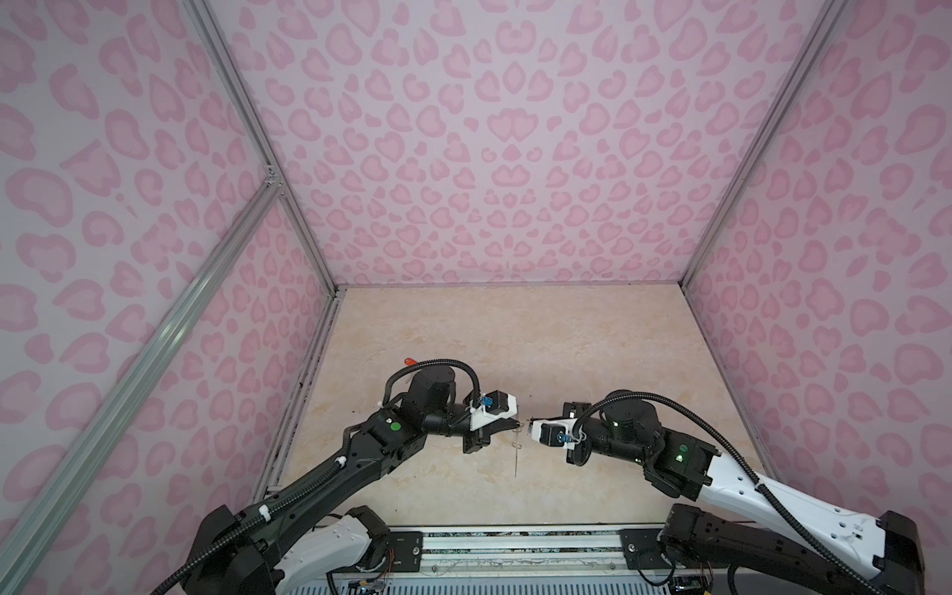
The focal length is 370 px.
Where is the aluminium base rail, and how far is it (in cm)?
(576, 551), 75.9 cm
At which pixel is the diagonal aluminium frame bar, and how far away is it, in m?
(269, 189), 0.900 m
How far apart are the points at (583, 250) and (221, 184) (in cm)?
94.5
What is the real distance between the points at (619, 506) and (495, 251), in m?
0.762
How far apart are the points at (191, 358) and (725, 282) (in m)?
1.326
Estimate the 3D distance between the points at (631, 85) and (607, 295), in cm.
59.2
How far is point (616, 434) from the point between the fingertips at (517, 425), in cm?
20.1
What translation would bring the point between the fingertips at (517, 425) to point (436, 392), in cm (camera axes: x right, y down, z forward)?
-13.6, -8.8, -12.5
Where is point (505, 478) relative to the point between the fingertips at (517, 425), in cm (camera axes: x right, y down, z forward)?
-1.7, 16.3, 14.4
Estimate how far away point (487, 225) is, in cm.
109.3
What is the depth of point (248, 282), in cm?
86.9
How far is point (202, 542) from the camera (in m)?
0.412
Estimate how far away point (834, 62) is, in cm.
72.3
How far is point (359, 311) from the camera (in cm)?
117.8
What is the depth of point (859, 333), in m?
0.701
